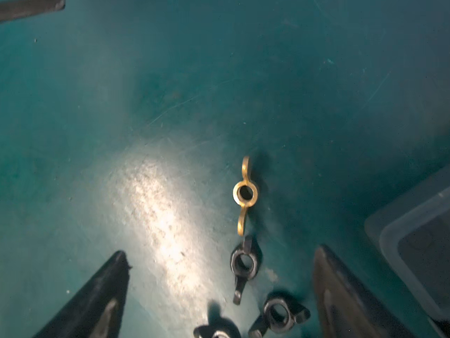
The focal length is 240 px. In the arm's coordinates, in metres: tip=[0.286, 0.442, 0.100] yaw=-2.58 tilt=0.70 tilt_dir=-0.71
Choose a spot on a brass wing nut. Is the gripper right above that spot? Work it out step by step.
Brass wing nut: at (244, 193)
Going straight down, the gripper lands at: (243, 236)
Gap right in the image ≈ 0.001 m
Gap up in the image ≈ 0.029 m
Image right, in the arm's axes = (cos(yaw), sin(yaw)) = (cos(-2.58), sin(-2.58)) = (-0.846, -0.533)
Image up, in the arm's axes = (-sin(yaw), cos(yaw)) = (0.533, -0.846)
Move = gap right × image right + gap up × image up = 0.001 × (-0.846, -0.533) + 0.029 × (0.533, -0.846) = (0.015, -0.025) m
New position = tip + move = (0.286, 0.442) + (0.015, -0.025) = (0.301, 0.417) m
Distance to move = √(0.015² + (-0.025)²) = 0.029 m
Lined up (within 0.02 m)? 0.029 ≥ 0.02, so no
